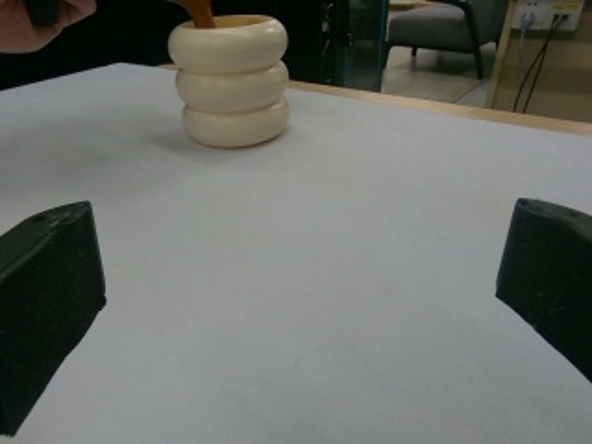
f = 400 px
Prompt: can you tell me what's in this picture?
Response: a cream-colored ringed container with a brown handle sticking out of it stands on a white-covered table, with a hand at the upper left, a gray chair in the background and dark gripper fingers at both sides.

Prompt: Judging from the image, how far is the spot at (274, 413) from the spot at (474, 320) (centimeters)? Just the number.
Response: 10.0

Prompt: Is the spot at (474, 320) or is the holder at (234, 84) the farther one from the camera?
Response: holder at (234, 84)

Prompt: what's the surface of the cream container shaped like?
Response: it has a ribbed look, like three smooth, rounded rings stacked up.

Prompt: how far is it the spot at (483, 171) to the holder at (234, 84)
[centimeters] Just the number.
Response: 20.8

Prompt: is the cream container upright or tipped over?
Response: upright

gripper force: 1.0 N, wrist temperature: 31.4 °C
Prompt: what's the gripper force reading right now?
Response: the gripper force is 1.0 N.

